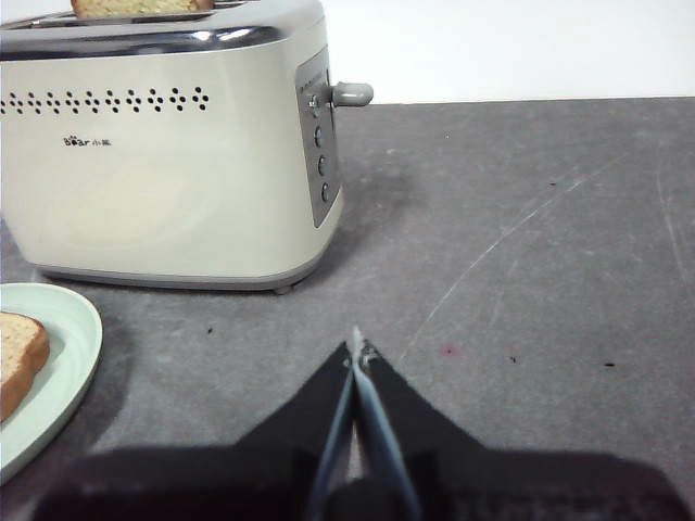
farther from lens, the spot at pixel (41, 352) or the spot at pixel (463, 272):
The spot at pixel (463, 272)
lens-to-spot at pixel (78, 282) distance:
0.394 meters
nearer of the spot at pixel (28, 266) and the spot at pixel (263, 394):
The spot at pixel (263, 394)
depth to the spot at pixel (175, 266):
0.346 meters
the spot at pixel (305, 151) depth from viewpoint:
0.321 meters
